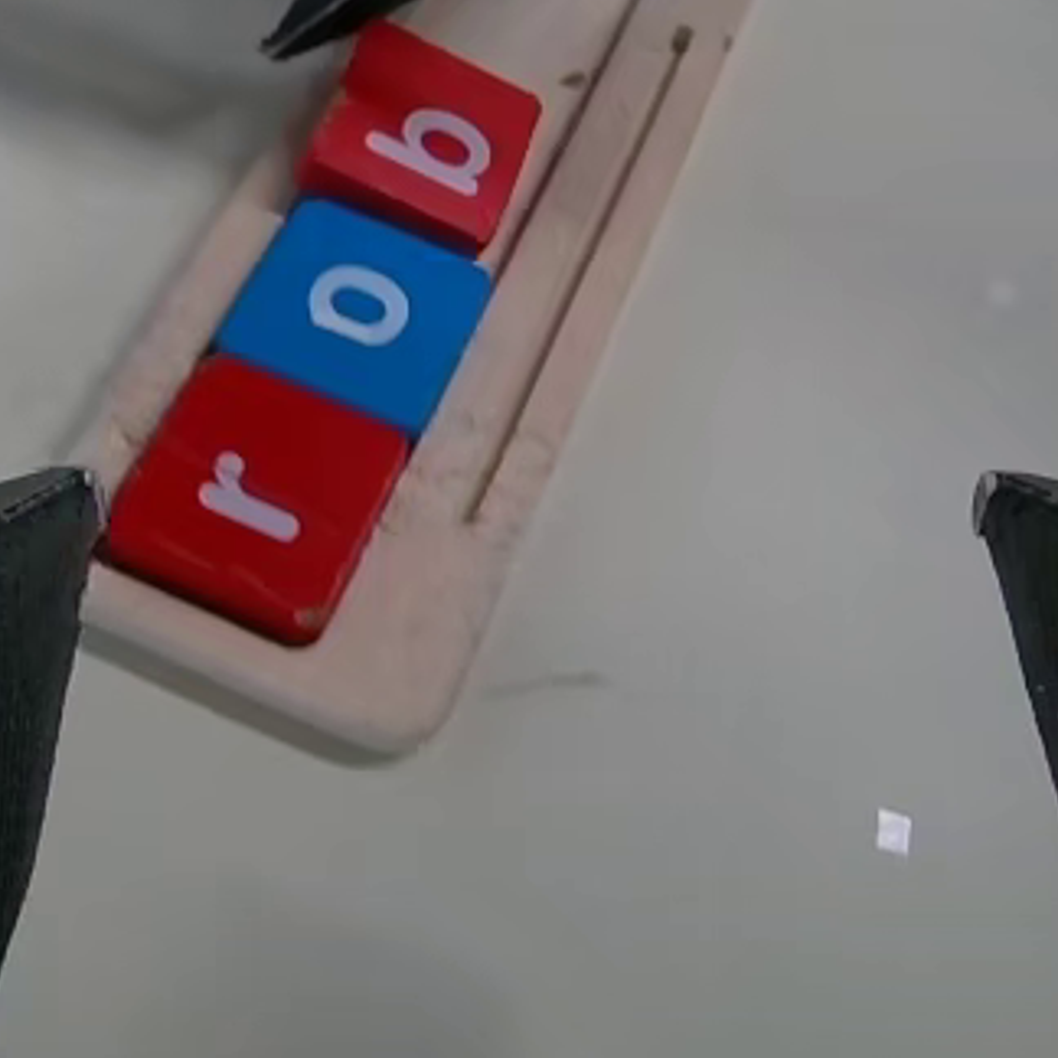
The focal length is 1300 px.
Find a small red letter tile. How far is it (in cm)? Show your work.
Pixel: (253, 497)
Edge pixels: (149, 449), (363, 547)
Apparent size = sqrt((363 - 149)^2 + (547 - 449)^2) = 235 px
Real size ≈ 3.0 cm
Depth = focal length * real size / apparent size = 1300 * 3.0 / 235 = 16.6 cm
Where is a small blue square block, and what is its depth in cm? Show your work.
Pixel: (354, 311)
Edge pixels: (258, 264), (459, 358)
Apparent size = sqrt((459 - 258)^2 + (358 - 264)^2) = 222 px
Real size ≈ 3.2 cm
Depth = focal length * real size / apparent size = 1300 * 3.2 / 222 = 18.7 cm
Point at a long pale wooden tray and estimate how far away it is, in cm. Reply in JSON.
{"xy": [615, 1], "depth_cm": 22.7}
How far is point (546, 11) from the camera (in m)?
0.22
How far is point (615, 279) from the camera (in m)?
0.20
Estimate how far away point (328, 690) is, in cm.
16.1
